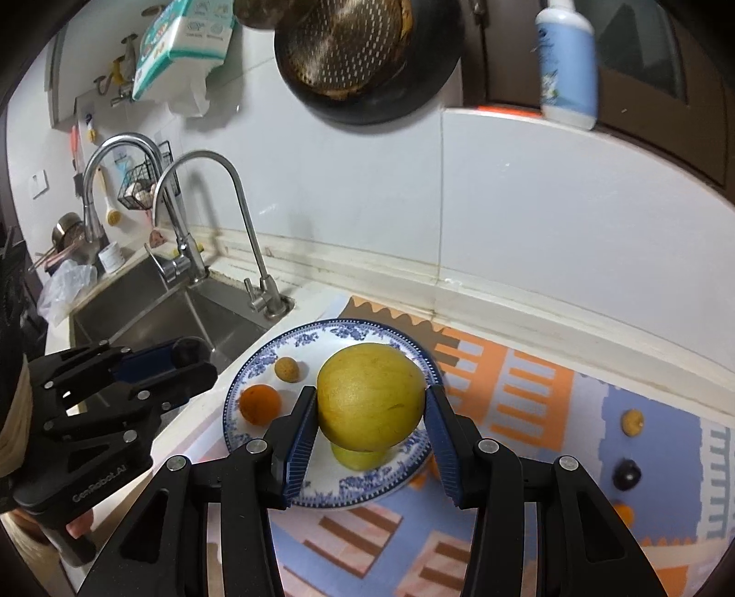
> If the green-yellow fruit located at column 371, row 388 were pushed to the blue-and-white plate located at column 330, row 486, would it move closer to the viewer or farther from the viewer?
farther
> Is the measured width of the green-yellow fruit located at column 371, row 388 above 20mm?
yes
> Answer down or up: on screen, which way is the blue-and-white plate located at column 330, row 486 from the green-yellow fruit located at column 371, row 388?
down
